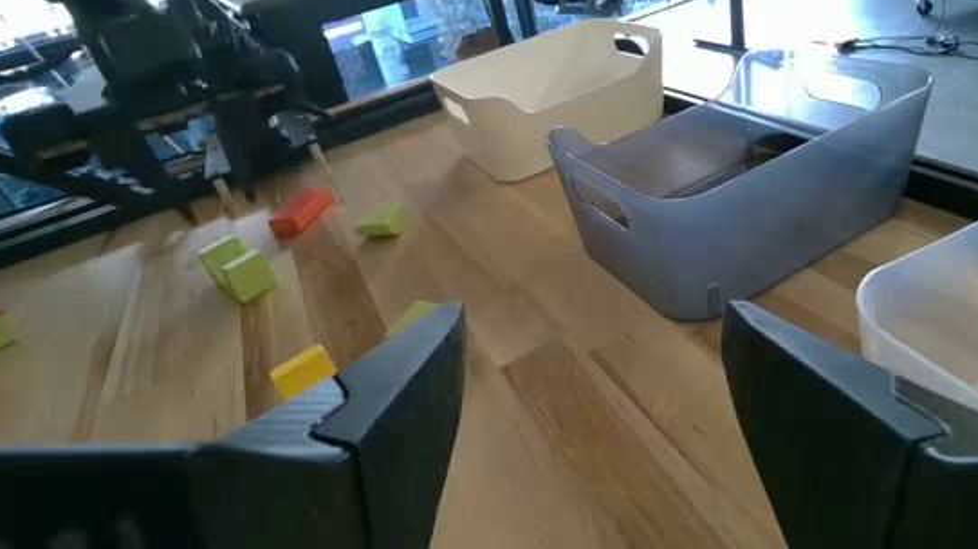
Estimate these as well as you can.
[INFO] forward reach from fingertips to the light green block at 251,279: 11.7 inches
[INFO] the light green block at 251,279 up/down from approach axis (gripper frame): 5.3 inches down
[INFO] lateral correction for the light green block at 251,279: left
